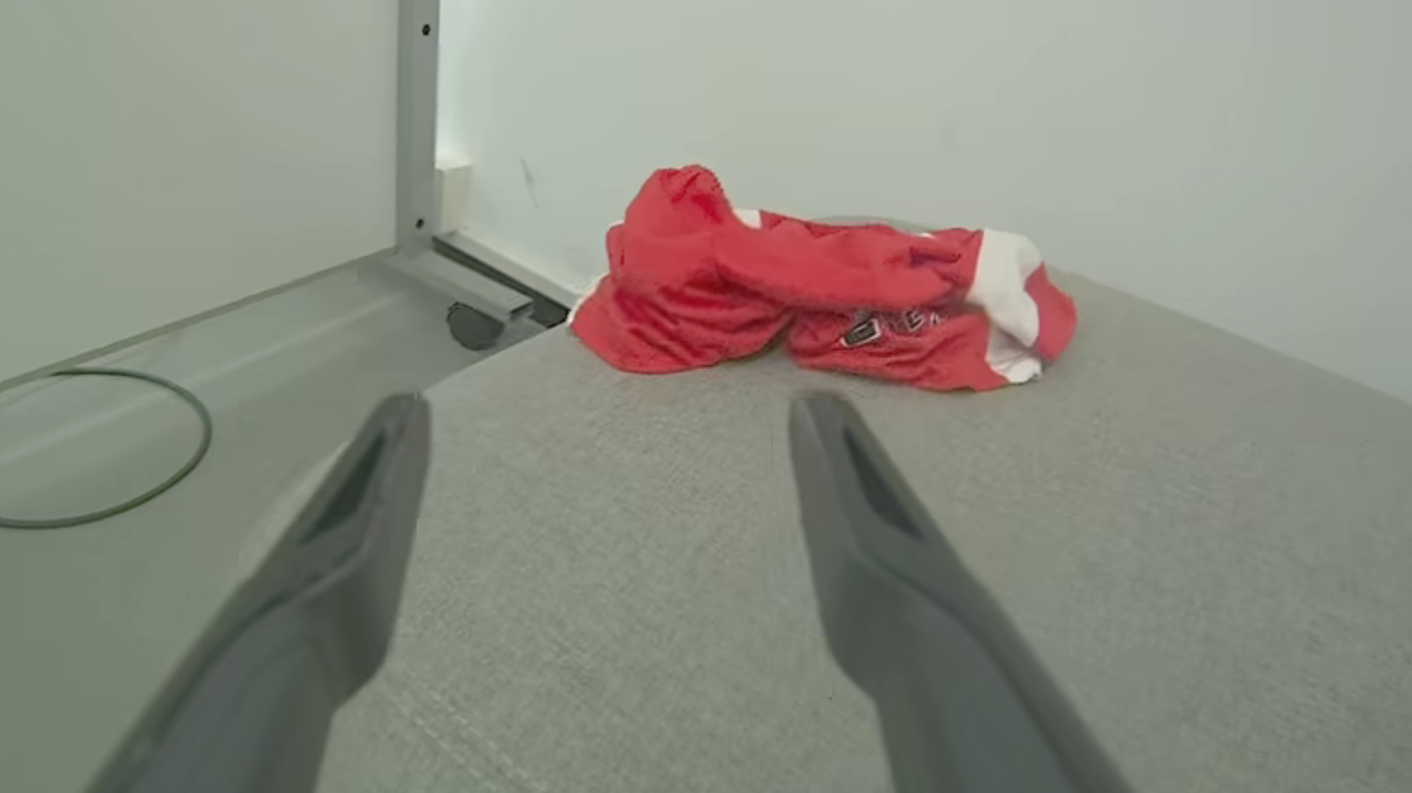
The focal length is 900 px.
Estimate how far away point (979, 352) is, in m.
0.39
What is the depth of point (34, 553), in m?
0.69
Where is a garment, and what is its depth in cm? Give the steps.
Location: (936, 312)
Endpoints: (609, 266), (1061, 291)
Size in the image = sqrt((1061 - 609)^2 + (291 - 266)^2) = 453 px
True size: about 21.3 cm
Distance = focal length * true size / size in the image = 900 * 21.3 / 453 = 42.3 cm
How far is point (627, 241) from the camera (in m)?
0.40
